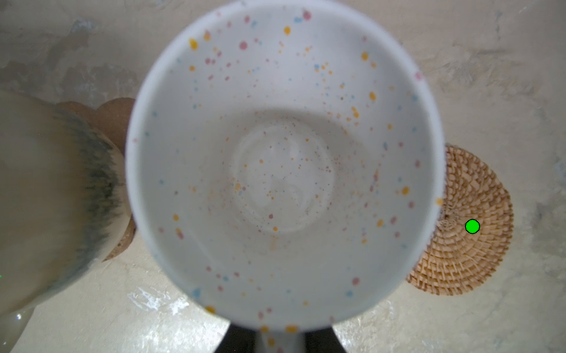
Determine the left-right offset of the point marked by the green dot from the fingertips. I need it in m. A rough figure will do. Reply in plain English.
The side-to-side move that centers the gripper on the point marked by the green dot is 0.15m to the right.

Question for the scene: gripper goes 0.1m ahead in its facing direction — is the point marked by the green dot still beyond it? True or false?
False

